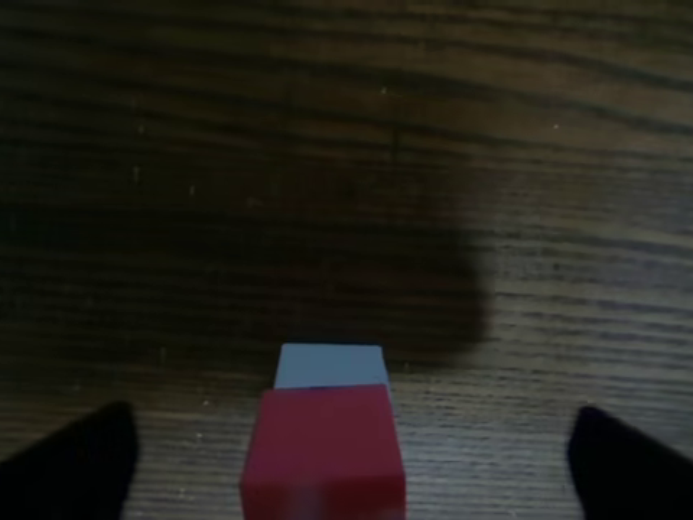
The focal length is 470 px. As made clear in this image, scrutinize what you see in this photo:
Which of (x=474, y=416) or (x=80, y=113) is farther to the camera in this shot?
(x=474, y=416)

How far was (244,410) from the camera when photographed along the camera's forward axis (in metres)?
0.12

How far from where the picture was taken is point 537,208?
0.12 m

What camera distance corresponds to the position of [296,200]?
111mm

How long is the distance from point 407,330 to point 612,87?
0.248 feet

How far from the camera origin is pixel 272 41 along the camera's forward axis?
0.10 meters

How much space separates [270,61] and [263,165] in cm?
2.3

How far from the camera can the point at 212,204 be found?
11.1 centimetres

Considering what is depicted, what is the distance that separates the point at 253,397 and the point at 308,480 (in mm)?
55

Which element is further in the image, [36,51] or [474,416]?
[474,416]

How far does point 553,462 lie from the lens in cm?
13.5

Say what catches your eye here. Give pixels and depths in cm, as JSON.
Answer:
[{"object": "red cube", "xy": [322, 460], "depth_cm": 7.7}, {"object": "grey cube", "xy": [331, 366], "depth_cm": 11.2}]

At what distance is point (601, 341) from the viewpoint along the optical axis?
0.12 m

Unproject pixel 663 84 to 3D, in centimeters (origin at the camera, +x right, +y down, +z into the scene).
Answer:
(7.4, -4.1, 10.9)

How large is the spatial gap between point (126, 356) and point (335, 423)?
0.06 metres

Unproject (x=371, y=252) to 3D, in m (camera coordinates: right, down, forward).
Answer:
(0.006, -0.002, 0.116)

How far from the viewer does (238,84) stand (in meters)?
0.10

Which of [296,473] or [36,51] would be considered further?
[36,51]
